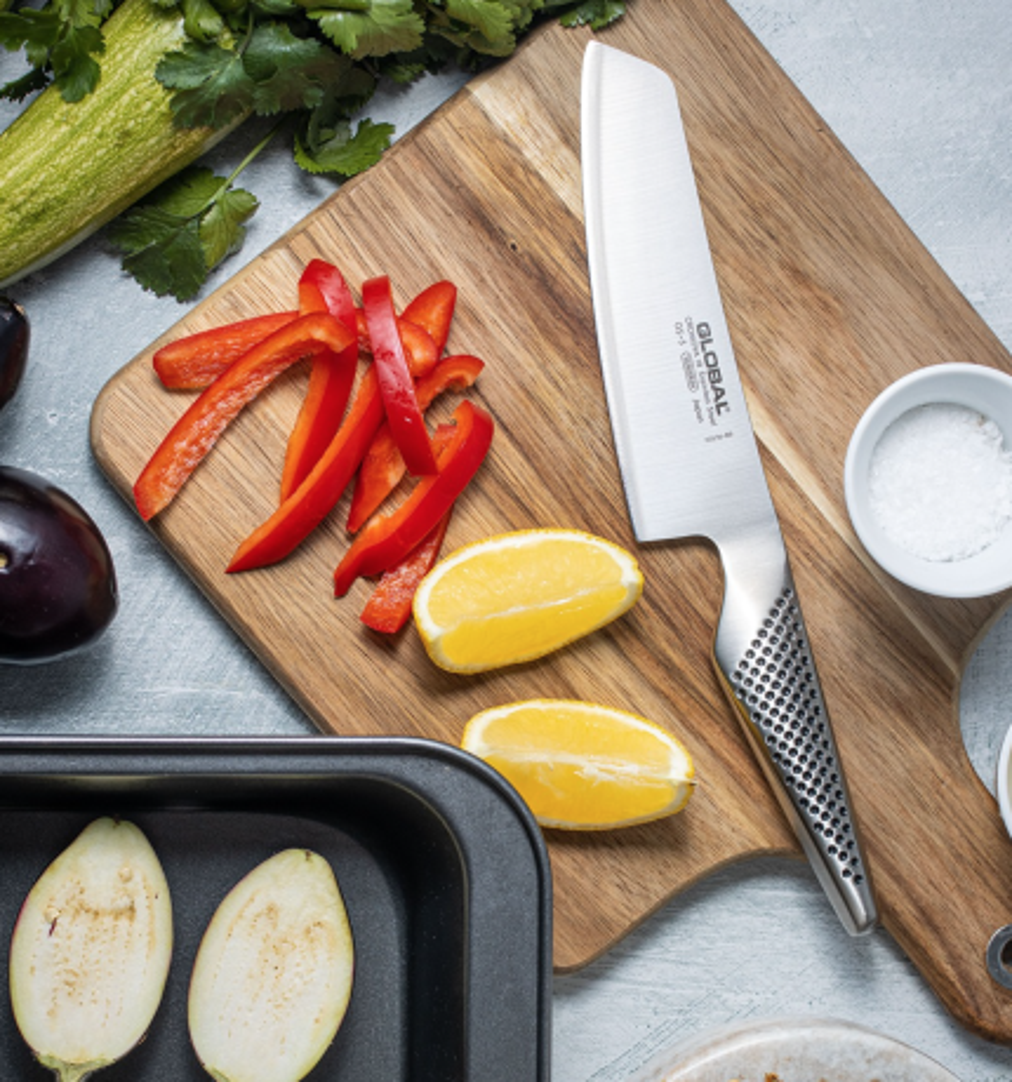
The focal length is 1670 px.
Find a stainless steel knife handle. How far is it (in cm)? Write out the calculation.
Position in the image: (789, 718)
Opposite edges: (733, 544), (860, 934)
Size in the image = √((860 - 733)² + (934 - 544)²) = 410 px
Actual size ≈ 11.5 cm
Depth = focal length × actual size / size in the image = 1670 × 11.5 / 410 = 46.8 cm
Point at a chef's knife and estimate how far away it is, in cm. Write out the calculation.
Position in the image: (702, 445)
Opposite edges: (589, 50), (850, 932)
Size in the image = √((850 - 589)² + (932 - 50)²) = 920 px
Actual size ≈ 26.0 cm
Depth = focal length × actual size / size in the image = 1670 × 26.0 / 920 = 47.2 cm
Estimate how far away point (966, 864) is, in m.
0.475
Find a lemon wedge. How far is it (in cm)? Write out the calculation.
Position in the image: (521, 596)
Opposite edges: (417, 626), (636, 565)
Size in the image = √((636 - 417)² + (626 - 565)²) = 227 px
Actual size ≈ 6.2 cm
Depth = focal length × actual size / size in the image = 1670 × 6.2 / 227 = 45.6 cm
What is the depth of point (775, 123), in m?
0.481
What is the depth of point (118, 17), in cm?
46.5
